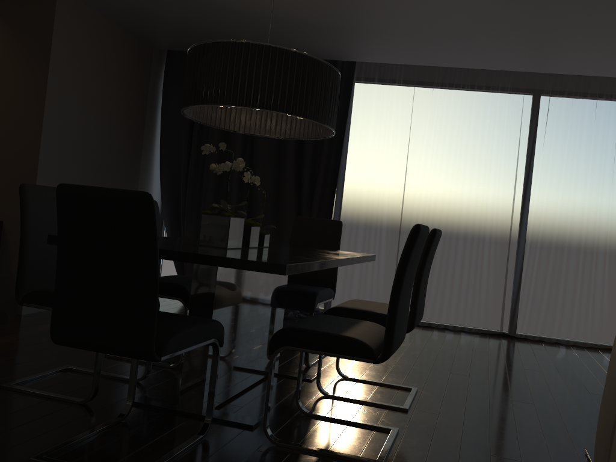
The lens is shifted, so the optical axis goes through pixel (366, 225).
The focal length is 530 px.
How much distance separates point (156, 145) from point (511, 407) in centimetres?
439

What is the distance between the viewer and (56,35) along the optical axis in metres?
4.04

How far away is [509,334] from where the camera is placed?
5247 mm

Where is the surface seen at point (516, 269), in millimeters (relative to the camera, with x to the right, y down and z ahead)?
(1494, 432, 5263)

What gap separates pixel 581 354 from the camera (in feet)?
15.7

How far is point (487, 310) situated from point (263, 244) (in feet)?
9.91

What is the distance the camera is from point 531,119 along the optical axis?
526 centimetres

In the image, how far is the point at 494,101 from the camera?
5.32 metres

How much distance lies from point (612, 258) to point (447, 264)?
1591 mm

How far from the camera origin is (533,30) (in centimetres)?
389

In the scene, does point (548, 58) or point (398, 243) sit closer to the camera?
point (548, 58)

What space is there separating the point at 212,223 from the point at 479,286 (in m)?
3.46

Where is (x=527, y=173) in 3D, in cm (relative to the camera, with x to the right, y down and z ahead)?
(162, -52, 530)

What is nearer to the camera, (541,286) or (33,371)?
(33,371)

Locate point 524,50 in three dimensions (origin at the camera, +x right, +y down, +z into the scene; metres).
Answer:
(1.28, -1.42, 4.29)

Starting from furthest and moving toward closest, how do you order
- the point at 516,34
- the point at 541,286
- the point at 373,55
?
the point at 541,286 → the point at 373,55 → the point at 516,34

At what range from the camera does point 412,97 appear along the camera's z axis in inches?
214

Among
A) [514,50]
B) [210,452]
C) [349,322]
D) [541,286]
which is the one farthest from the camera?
[541,286]

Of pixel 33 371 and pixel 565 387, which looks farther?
pixel 565 387

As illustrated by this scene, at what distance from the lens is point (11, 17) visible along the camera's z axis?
13.4 feet

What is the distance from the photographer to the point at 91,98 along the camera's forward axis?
4499mm

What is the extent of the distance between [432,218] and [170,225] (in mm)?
2757

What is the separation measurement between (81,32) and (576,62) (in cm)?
409
